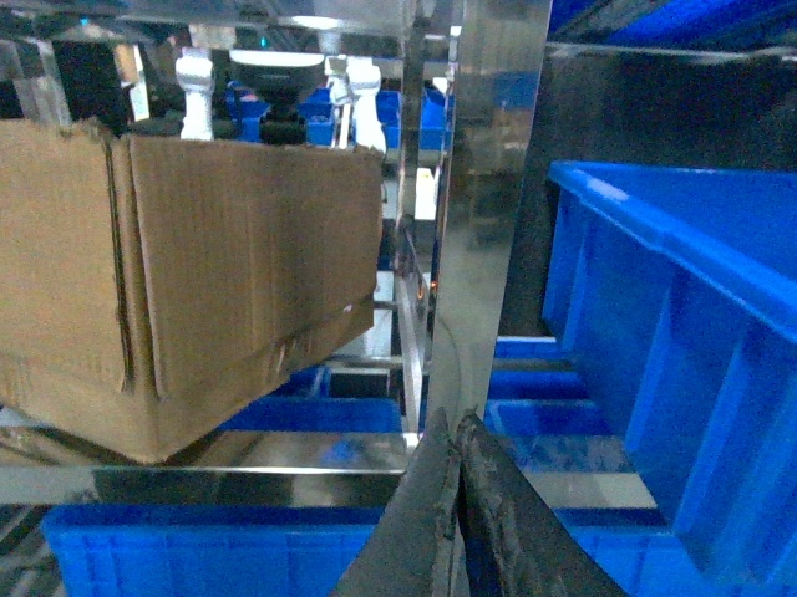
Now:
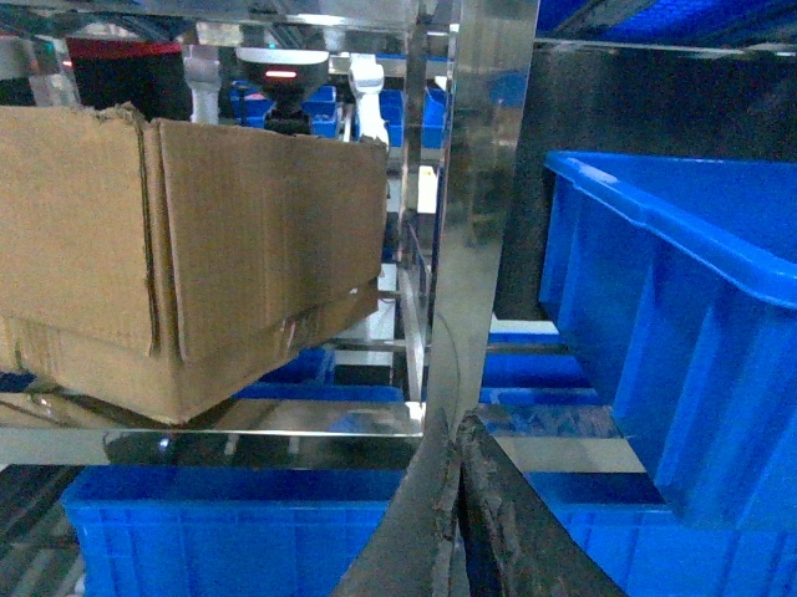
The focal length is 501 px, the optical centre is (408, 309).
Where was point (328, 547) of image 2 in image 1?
[322, 573]
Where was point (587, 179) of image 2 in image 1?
[595, 195]
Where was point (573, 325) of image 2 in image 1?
[579, 345]
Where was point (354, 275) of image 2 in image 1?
[348, 292]
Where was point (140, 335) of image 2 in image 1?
[111, 369]
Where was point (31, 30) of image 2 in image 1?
[14, 32]
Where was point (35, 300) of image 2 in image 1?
[1, 327]
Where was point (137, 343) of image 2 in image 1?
[109, 378]
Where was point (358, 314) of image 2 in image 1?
[352, 332]
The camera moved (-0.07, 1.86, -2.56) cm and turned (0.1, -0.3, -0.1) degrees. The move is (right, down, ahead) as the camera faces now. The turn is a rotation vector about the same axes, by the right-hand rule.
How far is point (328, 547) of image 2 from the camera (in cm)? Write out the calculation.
Match in image 1: (322, 573)
Lens distortion: small
Without the rotation = (322, 573) rotated by (-0.1, 0.3, 0.1) degrees = (324, 574)
Parallax in y = 574 - 547 = 27 px
Pixels from centre = 574 - 309 = 265 px
Depth = (focal length · move down - pixels from centre · move ahead) / parallax = (501 · 1.86 - 265 · (-2.56)) / 27 = (931.86 - (-678.4)) / 27 = 1610.26 / 27 = 59.6 cm
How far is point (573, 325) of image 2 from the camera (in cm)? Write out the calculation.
Match in image 1: (579, 345)
Lens distortion: small
Without the rotation = (579, 345) rotated by (-0.1, 0.3, 0.1) degrees = (582, 346)
Parallax in y = 346 - 325 = 21 px
Pixels from centre = 346 - 309 = 37 px
Depth = (focal length · move down - pixels from centre · move ahead) / parallax = (501 · 1.86 - 37 · (-2.56)) / 21 = (931.86 - (-94.72)) / 21 = 1026.58 / 21 = 48.9 cm
